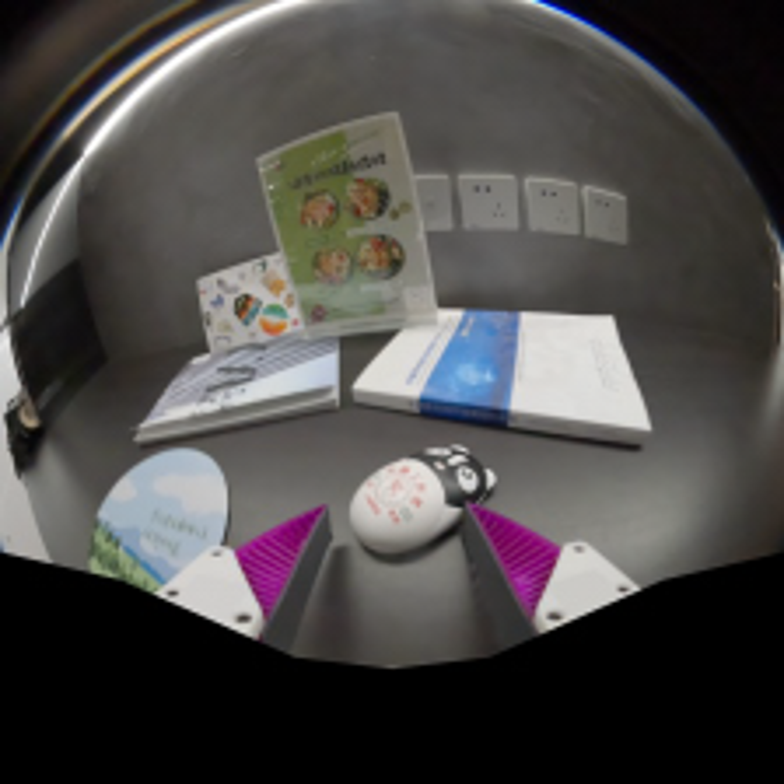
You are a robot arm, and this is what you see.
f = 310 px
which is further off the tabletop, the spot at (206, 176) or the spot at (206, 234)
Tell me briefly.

The one that's higher is the spot at (206, 176).

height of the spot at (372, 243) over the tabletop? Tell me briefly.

Measured up from the tabletop, the spot at (372, 243) is at 14.5 centimeters.

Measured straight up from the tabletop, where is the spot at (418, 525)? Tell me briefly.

Measured up from the tabletop, the spot at (418, 525) is at 3.4 centimeters.

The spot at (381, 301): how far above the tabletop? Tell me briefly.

Relative to the tabletop, the height of the spot at (381, 301) is 6.0 centimeters.

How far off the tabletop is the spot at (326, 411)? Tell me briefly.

Relative to the tabletop, the height of the spot at (326, 411) is 0.0 centimeters.

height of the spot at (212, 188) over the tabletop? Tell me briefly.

Measured up from the tabletop, the spot at (212, 188) is at 32.6 centimeters.

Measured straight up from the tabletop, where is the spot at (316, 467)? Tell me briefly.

The spot at (316, 467) is 0.0 centimeters above the tabletop.

